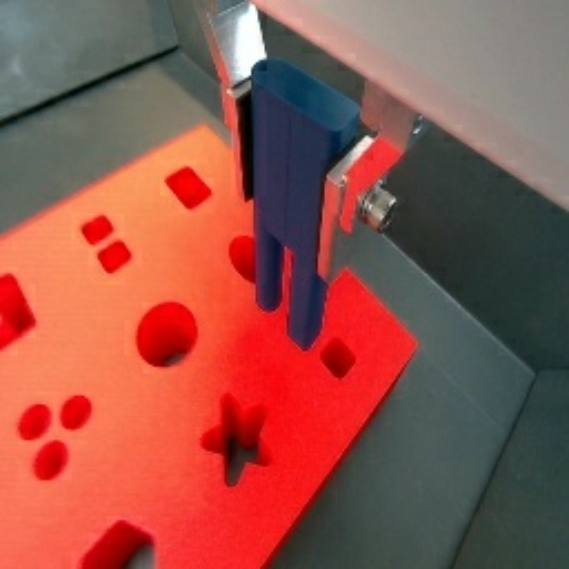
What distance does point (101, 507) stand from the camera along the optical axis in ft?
0.54

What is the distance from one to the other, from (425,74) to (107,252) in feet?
0.75

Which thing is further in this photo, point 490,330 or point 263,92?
point 490,330

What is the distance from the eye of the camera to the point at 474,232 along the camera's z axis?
27.6 centimetres

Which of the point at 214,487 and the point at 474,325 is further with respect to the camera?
the point at 474,325

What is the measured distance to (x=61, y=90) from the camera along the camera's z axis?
39.2 cm

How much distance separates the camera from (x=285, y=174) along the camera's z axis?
12.7 centimetres

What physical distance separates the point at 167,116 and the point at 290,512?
34.8cm

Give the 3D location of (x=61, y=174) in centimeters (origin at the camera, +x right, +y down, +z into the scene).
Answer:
(-21.4, -8.1, 33.9)

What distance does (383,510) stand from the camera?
0.22m

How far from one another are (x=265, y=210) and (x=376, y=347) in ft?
0.37

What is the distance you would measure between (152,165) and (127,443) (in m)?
0.17

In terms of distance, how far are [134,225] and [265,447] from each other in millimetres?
151

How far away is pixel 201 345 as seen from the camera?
209 mm

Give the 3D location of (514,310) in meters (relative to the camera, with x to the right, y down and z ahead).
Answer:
(0.188, 0.015, 0.274)

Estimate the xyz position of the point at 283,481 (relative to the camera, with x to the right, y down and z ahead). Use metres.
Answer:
(0.003, 0.076, 0.177)

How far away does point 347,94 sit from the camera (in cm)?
32.4

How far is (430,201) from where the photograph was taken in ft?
0.96

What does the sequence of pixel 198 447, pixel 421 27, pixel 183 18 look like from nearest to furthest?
pixel 421 27 < pixel 198 447 < pixel 183 18

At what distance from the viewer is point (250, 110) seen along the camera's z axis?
0.13 meters

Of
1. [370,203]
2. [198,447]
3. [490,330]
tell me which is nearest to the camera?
[370,203]

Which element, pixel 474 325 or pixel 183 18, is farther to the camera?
pixel 183 18

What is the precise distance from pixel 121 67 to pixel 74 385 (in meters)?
0.35
